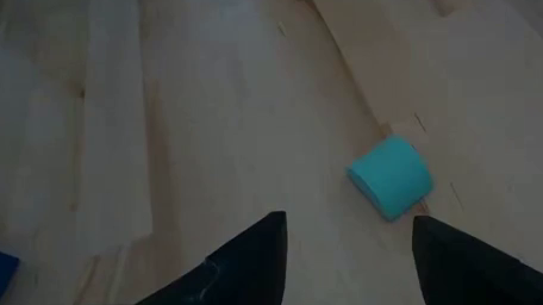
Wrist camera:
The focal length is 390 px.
What does the light blue block near (392, 178) measure across, in cm?

3.3 centimeters.

How far from the camera would you say the light blue block near (392, 178) is, in cm?

18.6 centimeters.

